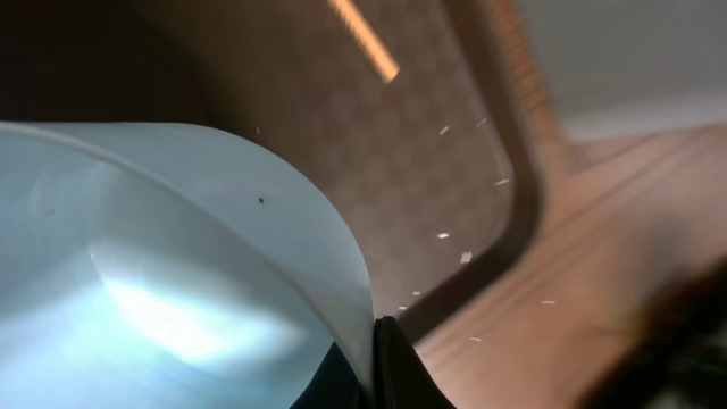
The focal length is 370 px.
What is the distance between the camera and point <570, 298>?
24.1 centimetres
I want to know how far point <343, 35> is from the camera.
17.0 centimetres
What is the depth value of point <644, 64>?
17.0 centimetres
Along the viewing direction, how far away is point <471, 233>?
20.7 centimetres
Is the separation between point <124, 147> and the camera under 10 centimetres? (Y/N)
Y
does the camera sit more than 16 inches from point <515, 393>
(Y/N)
N
